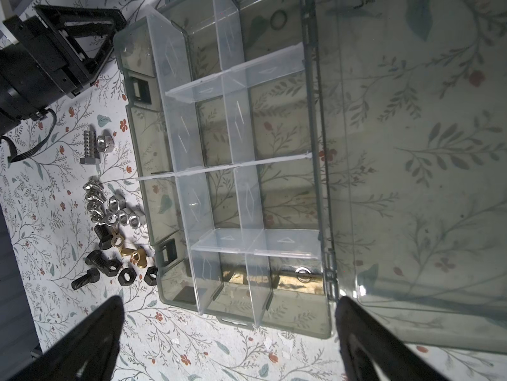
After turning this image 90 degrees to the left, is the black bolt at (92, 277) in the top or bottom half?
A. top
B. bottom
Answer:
B.
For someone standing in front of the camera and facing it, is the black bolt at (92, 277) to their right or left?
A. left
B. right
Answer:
B.
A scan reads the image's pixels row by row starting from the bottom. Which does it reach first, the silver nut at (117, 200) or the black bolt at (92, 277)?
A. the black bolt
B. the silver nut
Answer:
A.
